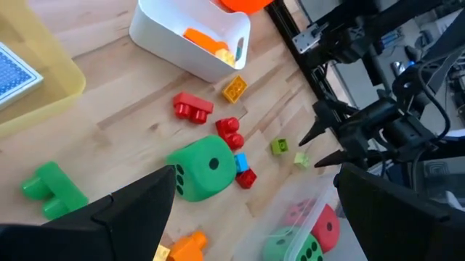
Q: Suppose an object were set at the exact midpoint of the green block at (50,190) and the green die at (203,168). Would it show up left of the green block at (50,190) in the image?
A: no
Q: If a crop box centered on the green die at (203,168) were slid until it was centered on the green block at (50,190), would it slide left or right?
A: left
